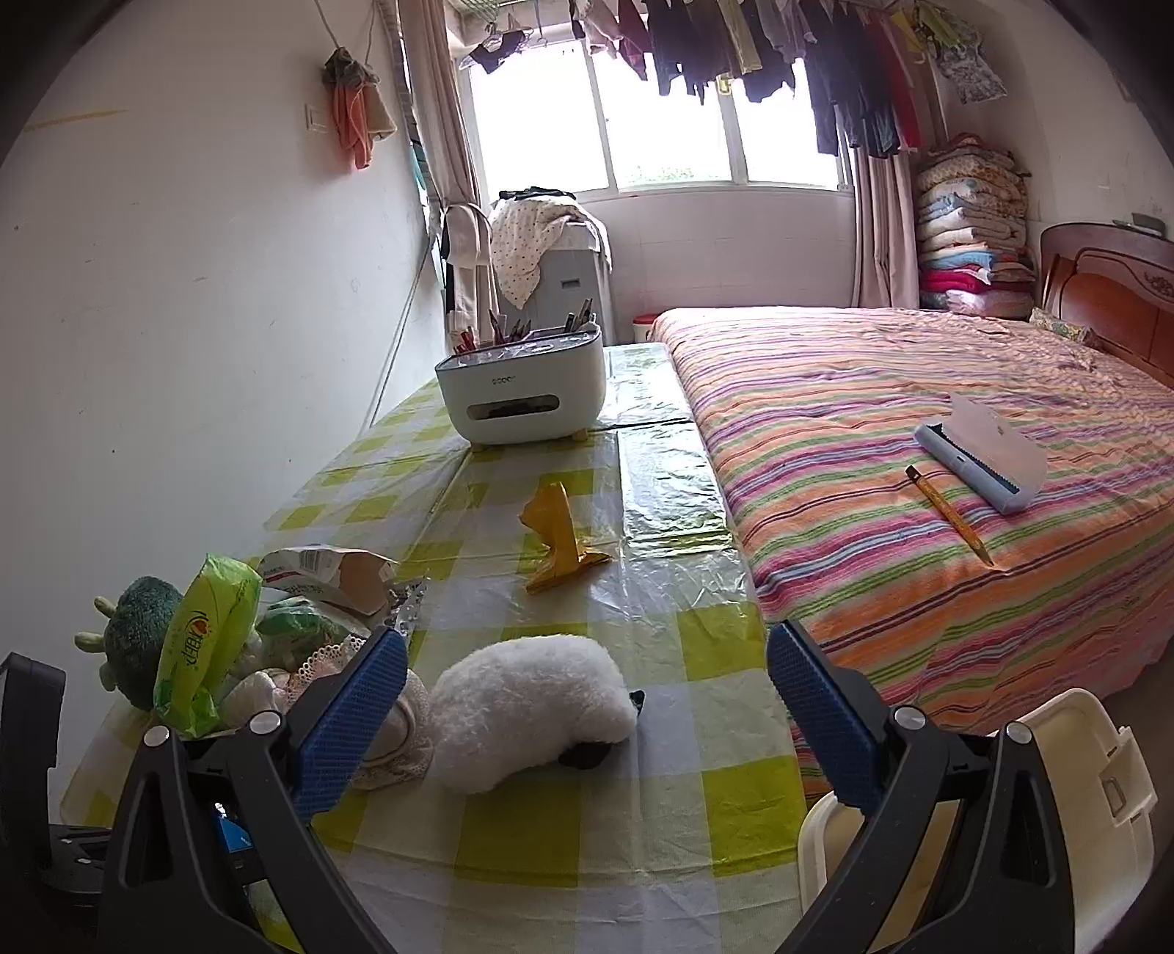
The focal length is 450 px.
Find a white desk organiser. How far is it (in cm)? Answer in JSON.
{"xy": [521, 388], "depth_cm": 50.2}
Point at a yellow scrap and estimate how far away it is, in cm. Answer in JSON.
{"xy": [557, 543], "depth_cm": 31.7}
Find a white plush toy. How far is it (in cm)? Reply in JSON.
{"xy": [529, 708], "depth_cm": 18.2}
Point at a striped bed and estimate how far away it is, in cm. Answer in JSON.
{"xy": [916, 439], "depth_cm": 38.5}
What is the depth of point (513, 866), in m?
0.149
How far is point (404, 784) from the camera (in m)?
0.190
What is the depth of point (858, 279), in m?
2.179
